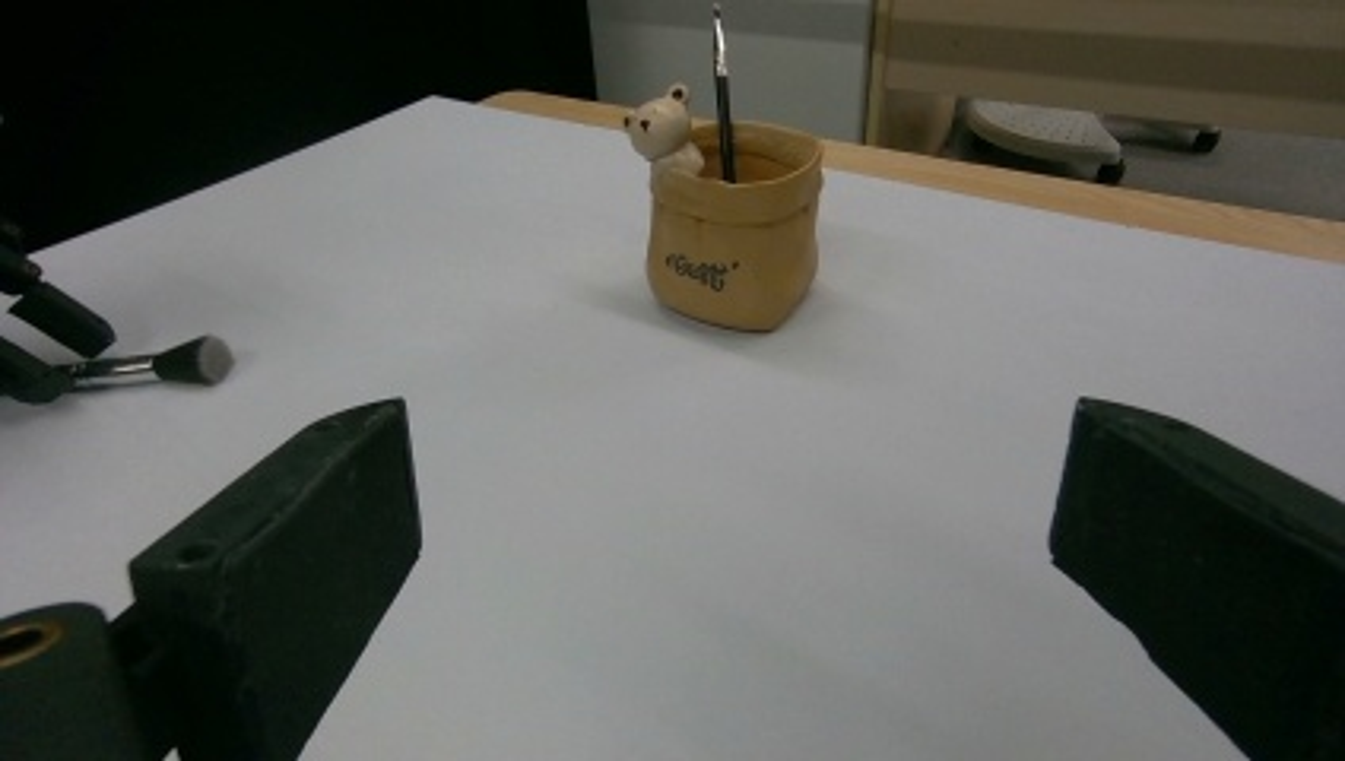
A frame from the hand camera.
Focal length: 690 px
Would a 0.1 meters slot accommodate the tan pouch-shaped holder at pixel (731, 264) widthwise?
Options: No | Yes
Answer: Yes
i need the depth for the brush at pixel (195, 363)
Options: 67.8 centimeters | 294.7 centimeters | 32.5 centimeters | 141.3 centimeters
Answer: 32.5 centimeters
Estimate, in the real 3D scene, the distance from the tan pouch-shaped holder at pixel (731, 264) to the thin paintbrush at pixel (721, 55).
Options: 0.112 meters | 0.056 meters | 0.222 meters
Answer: 0.112 meters
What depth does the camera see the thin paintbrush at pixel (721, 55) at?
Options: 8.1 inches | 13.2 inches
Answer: 13.2 inches
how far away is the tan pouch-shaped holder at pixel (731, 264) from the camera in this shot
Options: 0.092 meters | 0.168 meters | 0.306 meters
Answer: 0.306 meters
